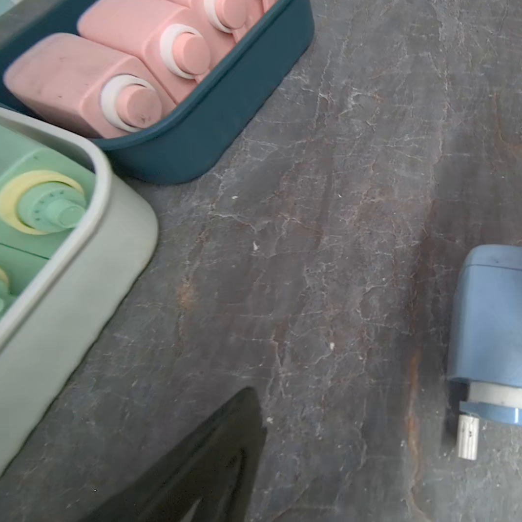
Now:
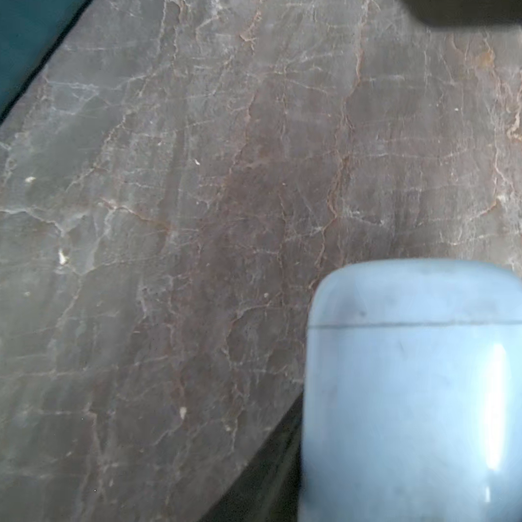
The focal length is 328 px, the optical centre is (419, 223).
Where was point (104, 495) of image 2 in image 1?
[284, 390]
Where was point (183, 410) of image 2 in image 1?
[332, 344]
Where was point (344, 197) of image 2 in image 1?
[432, 224]
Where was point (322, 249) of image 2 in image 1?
[419, 255]
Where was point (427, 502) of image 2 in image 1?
[516, 339]
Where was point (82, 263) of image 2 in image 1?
[268, 251]
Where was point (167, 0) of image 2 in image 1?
[320, 96]
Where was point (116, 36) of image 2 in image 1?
[287, 115]
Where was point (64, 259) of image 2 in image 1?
[257, 247]
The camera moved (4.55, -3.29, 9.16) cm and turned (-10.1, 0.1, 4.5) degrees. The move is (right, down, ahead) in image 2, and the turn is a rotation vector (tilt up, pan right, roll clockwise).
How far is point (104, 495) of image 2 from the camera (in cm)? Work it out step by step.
Same point in image 1: (284, 390)
Lens distortion: small, but non-square pixels can throw off triangulation
Estimated depth ~ 12.9 cm
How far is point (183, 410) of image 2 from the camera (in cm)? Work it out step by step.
Same point in image 1: (332, 344)
Lens distortion: small, but non-square pixels can throw off triangulation
Estimated depth ~ 13.7 cm
